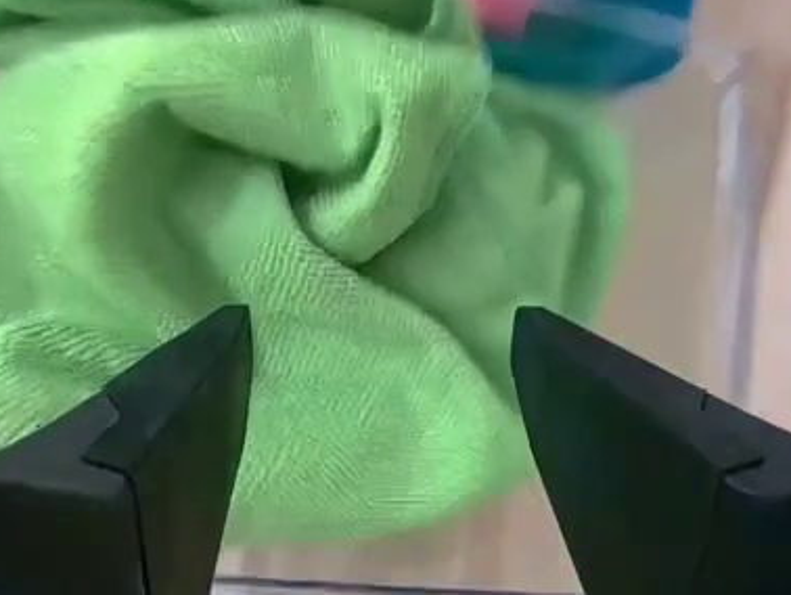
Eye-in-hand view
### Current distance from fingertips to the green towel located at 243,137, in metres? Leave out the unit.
0.062

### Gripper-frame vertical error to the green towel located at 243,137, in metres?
0.022 up

